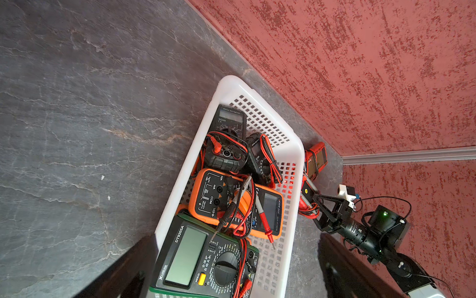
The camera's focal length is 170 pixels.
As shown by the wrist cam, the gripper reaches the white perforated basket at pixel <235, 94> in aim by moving up.
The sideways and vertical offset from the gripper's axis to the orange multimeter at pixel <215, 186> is 3.3 cm left and 8.7 cm down.
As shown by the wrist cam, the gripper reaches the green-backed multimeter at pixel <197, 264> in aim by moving down.
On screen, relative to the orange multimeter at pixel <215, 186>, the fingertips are lower.
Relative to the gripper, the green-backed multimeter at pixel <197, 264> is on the left.
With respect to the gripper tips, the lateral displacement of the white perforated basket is 0.1 cm left.
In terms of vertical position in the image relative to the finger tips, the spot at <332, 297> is further down.
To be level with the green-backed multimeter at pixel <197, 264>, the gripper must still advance 7.7 cm.
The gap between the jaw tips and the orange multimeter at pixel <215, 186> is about 17.9 cm.
